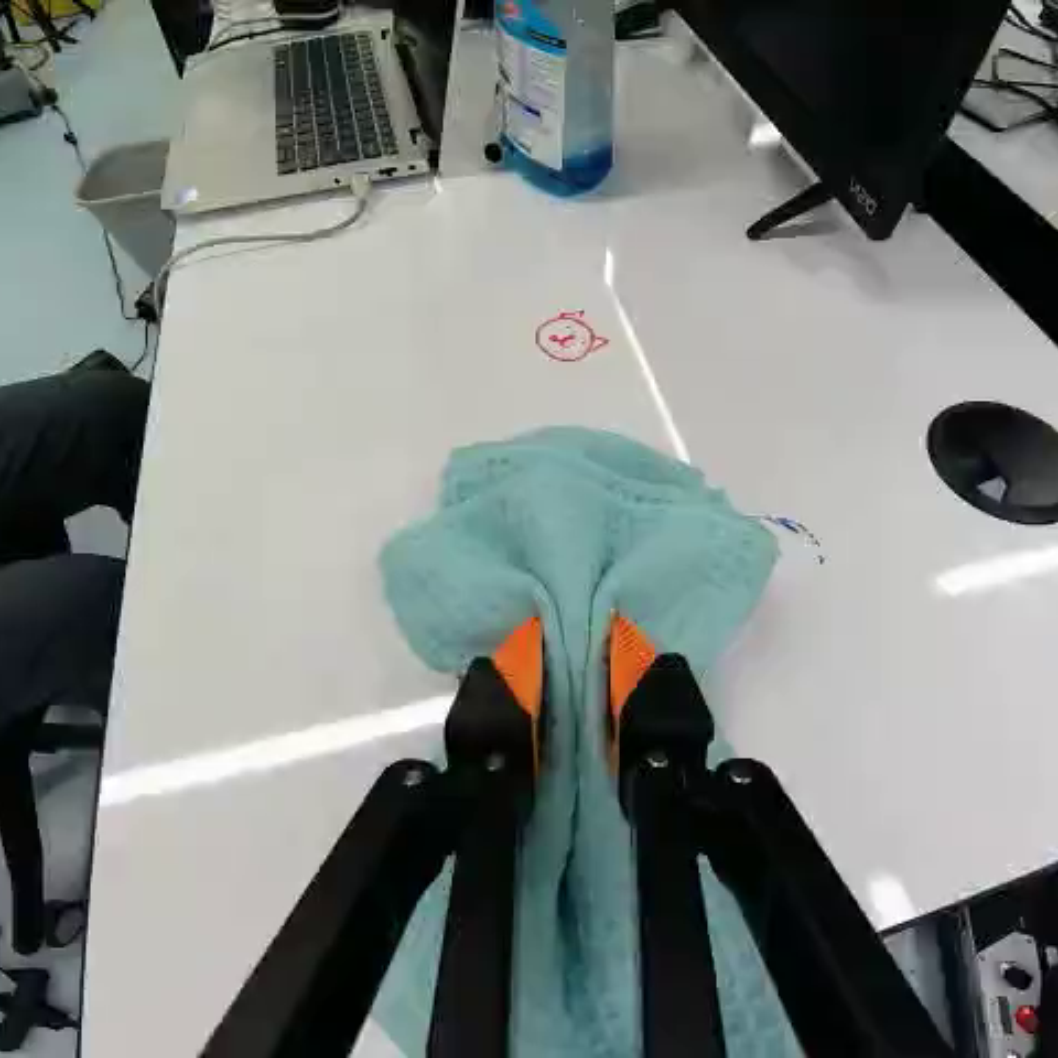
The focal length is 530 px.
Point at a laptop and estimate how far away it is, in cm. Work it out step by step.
Pixel: (307, 111)
Edges: (181, 127), (446, 81)
Size in pixels = √((446 - 181)² + (127 - 81)²) = 269 px
True size ≈ 25.2 cm
Depth = focal length × true size / size in pixels = 530 × 25.2 / 269 = 49.7 cm
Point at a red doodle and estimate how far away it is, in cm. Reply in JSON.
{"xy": [565, 340], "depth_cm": 36.2}
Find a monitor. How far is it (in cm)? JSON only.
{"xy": [860, 82], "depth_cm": 32.2}
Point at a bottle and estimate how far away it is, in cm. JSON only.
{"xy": [556, 42], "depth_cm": 35.2}
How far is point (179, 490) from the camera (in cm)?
30.7
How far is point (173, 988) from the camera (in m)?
0.197
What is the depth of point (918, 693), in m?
0.249
